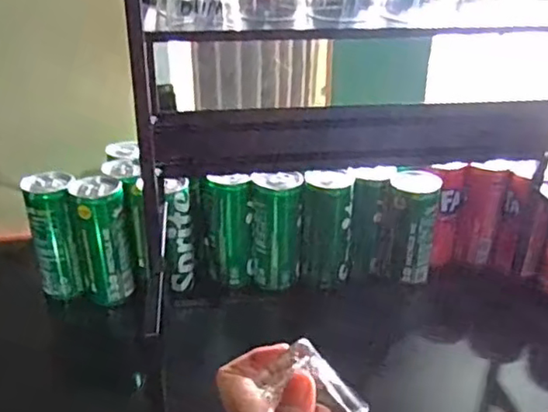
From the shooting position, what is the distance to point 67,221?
2.124 ft

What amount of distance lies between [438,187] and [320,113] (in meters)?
0.161

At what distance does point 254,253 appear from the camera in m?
0.690

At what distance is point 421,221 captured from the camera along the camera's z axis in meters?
0.651

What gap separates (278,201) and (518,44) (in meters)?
0.286

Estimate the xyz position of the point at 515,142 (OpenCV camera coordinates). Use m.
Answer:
(0.243, -0.064, 0.611)

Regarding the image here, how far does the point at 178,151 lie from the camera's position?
557mm

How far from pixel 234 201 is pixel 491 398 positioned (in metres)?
0.323

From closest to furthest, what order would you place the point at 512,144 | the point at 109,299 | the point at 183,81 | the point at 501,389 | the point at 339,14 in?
the point at 339,14, the point at 501,389, the point at 512,144, the point at 109,299, the point at 183,81

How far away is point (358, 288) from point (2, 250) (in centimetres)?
45.8

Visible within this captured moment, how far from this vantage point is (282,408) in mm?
321

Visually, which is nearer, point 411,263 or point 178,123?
point 178,123

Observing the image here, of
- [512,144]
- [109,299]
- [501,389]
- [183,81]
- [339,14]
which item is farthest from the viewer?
[183,81]

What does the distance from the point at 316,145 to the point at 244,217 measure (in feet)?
0.432

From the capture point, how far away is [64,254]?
2.171ft

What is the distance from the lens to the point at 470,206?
71.4 centimetres

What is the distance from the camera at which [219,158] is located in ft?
1.878

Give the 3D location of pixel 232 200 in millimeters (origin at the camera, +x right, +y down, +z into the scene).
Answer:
(-45, -6, 665)

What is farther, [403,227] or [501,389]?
[403,227]

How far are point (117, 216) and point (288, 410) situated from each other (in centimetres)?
37.2

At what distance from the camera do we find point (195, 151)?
56.2cm

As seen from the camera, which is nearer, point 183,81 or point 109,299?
point 109,299

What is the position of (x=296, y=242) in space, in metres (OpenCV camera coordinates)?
(0.026, 0.041, 0.682)
